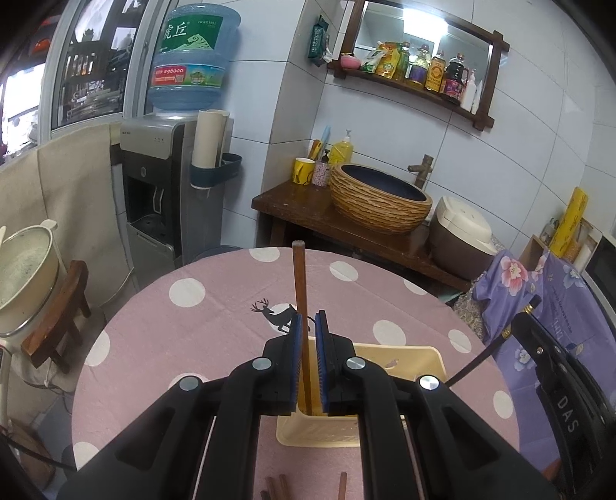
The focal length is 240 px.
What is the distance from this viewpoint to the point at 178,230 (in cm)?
69.8

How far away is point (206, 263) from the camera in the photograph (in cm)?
45.3

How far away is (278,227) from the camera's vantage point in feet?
2.67

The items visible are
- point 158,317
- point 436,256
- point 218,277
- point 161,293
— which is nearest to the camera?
point 158,317

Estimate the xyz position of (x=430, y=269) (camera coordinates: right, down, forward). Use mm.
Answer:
(377, 33, 663)

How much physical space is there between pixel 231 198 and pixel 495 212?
1223mm

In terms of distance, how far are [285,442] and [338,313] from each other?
256 millimetres

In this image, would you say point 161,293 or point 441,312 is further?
point 441,312

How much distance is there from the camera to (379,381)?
0.206 feet

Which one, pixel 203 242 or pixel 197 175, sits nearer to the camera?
pixel 197 175

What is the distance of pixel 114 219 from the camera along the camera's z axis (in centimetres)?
68.9

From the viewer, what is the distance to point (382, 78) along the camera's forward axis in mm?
718

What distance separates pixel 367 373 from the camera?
0.07 meters

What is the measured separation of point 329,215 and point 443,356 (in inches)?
21.98

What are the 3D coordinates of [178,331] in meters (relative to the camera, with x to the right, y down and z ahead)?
(-0.201, 0.113, 0.313)

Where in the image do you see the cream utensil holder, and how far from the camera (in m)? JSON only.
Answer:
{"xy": [408, 358], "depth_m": 0.204}

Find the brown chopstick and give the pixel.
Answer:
(299,285)

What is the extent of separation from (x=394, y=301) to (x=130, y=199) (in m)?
0.93

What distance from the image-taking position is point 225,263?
467 millimetres
